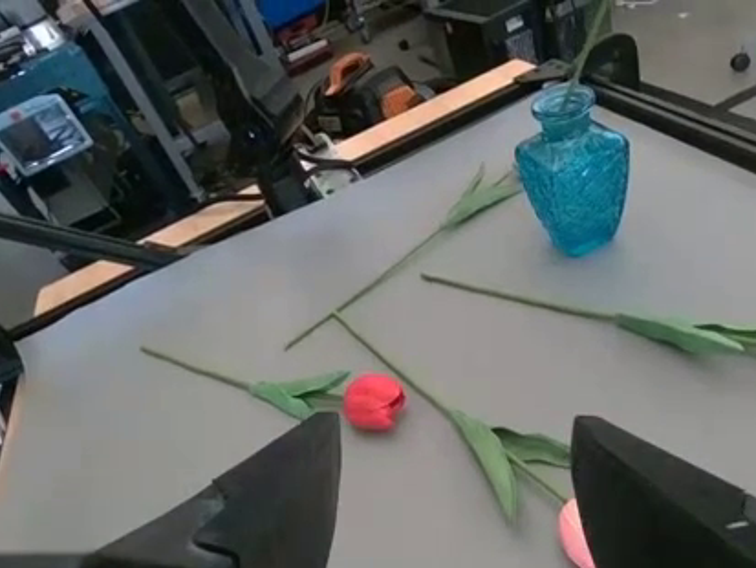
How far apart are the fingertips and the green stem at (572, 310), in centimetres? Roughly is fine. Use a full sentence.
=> The separation between the fingertips and the green stem at (572, 310) measures 36 centimetres.
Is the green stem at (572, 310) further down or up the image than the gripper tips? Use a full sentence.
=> In the image, the green stem at (572, 310) appears further up.
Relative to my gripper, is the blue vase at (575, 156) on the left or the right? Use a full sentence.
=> To center on the blue vase at (575, 156), the arm must translate right.
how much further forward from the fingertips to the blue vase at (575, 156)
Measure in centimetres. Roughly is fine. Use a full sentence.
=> Measured along the approach axis, the fingertips are short of the blue vase at (575, 156) by 36 centimetres.
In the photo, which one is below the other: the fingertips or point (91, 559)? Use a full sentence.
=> In the photo, point (91, 559) is below the fingertips.
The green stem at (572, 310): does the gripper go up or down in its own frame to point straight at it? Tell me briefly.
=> Go down.
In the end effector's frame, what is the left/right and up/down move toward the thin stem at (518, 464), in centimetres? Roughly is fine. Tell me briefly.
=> You'd move 6 centimetres to the right and 15 centimetres down.
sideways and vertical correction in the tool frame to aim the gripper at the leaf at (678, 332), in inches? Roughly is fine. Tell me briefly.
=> Shift 6 inches to the right and 3 inches down.
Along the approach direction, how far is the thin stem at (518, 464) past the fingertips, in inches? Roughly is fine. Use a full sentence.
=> The remaining forward travel before the fingers are even with the thin stem at (518, 464) is 8 inches.
